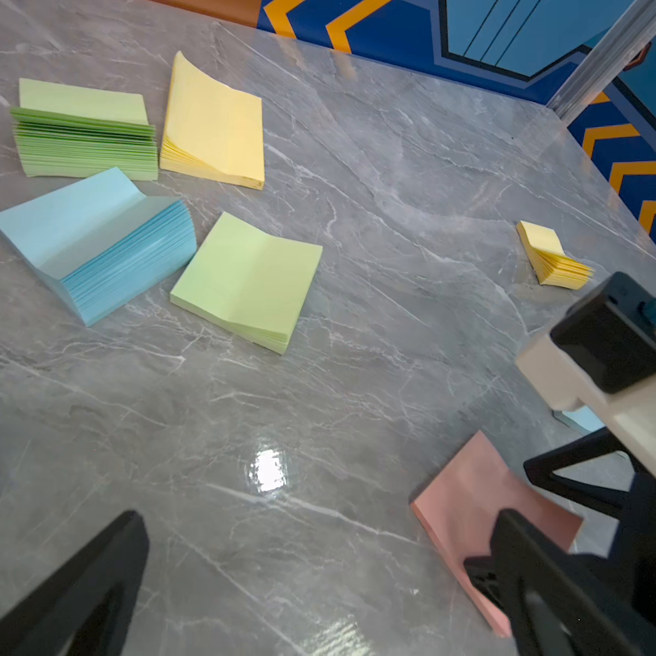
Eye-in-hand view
Does the green page located at column 44, row 97 lie left or right of the jaws? Answer: left
How far forward until the jaws are level with the thin pink paper page located at column 473, row 488? In cm, please. Just the number. Answer: 10.7
How far apart sideways are the gripper tips and the thin pink paper page located at column 473, row 488, and in what direction? In cm, please. Answer: right by 10.0
